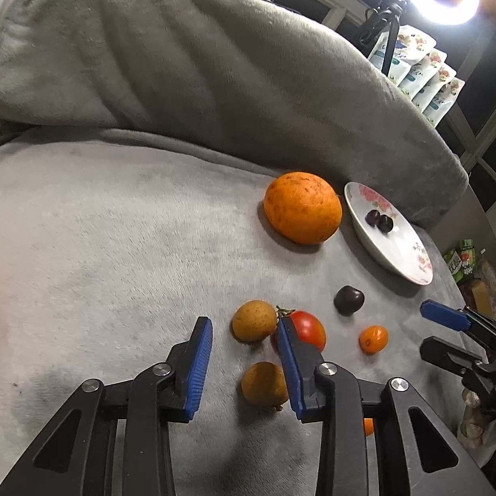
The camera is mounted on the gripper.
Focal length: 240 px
depth of the grey cushion at 95,242
Answer: About 139 millimetres.
What gripper opening do I need for the large orange at 301,205?
Answer: About 70 millimetres, judging by the image.
